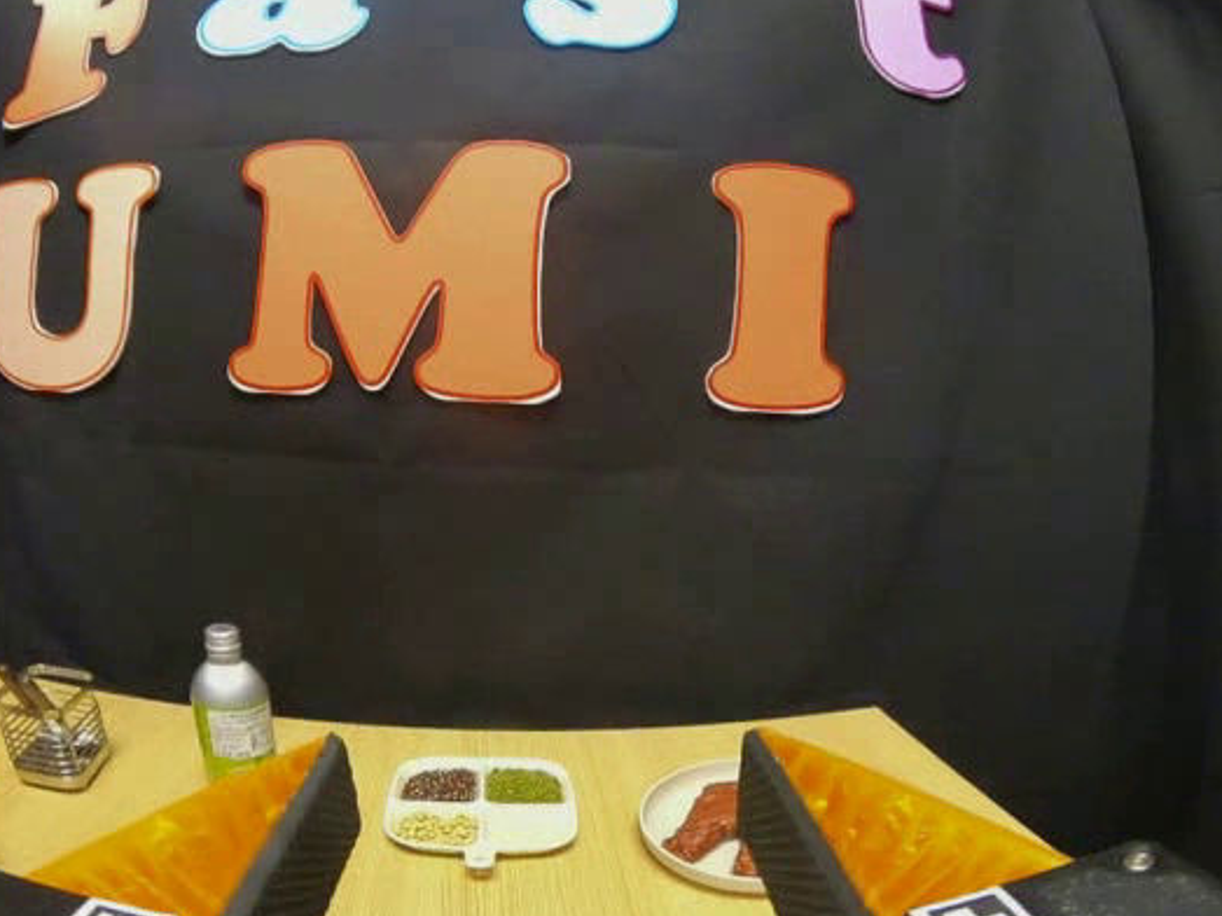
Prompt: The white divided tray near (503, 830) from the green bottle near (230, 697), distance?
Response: ~24.6 centimetres.

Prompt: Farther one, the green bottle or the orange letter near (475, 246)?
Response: The orange letter.

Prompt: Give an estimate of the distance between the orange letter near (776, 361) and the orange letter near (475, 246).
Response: ~34.8 centimetres.

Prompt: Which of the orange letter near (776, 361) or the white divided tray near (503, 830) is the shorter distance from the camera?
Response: The white divided tray.

